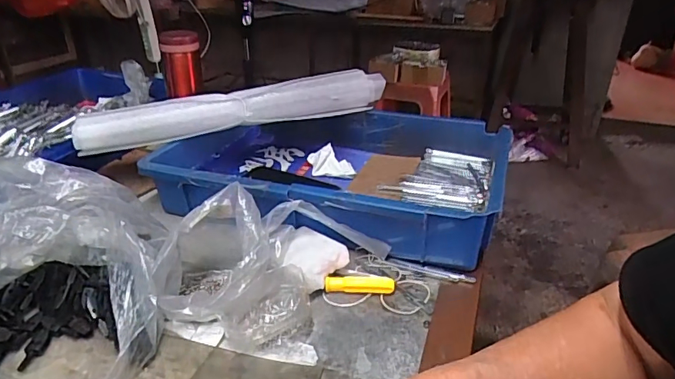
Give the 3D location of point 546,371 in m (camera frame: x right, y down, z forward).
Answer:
(0.136, 0.119, 0.313)

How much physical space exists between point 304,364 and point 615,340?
232 millimetres

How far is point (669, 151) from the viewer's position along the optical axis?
1963 mm

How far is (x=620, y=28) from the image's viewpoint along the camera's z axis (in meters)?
1.830

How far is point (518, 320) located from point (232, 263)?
39.02 inches

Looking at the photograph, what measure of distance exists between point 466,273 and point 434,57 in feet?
4.032

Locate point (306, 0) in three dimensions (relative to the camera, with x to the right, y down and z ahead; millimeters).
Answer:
(-109, -667, 1670)

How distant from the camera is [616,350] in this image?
0.321 m

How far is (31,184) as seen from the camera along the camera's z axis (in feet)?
1.364

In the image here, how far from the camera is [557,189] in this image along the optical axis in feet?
5.862

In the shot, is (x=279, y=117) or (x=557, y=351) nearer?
(x=557, y=351)

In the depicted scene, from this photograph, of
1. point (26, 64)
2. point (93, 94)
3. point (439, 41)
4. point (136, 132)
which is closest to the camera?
point (136, 132)

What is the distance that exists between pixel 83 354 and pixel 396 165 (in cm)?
46.5

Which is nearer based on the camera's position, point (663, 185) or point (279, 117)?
point (279, 117)

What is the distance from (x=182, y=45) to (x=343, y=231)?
0.386 m

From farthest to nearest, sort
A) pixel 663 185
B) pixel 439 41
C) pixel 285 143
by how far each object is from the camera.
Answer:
1. pixel 663 185
2. pixel 439 41
3. pixel 285 143

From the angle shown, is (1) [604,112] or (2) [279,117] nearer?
(2) [279,117]

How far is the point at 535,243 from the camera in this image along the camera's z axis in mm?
1528

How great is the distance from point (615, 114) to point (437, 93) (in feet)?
3.484

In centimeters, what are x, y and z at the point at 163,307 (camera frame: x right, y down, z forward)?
(-15.1, 10.2, 41.2)

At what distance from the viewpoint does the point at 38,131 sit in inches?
25.67

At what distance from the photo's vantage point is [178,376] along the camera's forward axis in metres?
0.389

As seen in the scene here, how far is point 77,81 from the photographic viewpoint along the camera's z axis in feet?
2.889
